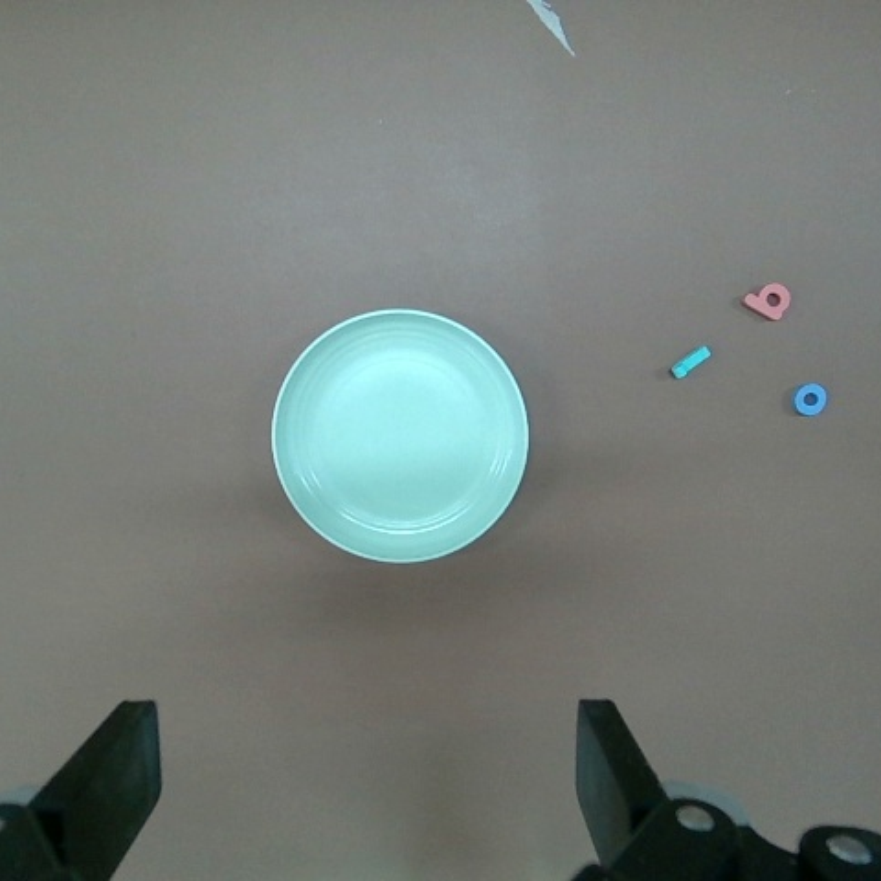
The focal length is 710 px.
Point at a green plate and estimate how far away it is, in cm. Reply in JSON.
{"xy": [399, 430], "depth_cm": 56.5}
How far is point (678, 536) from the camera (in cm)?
58.2
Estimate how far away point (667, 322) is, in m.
0.553
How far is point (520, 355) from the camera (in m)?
0.559
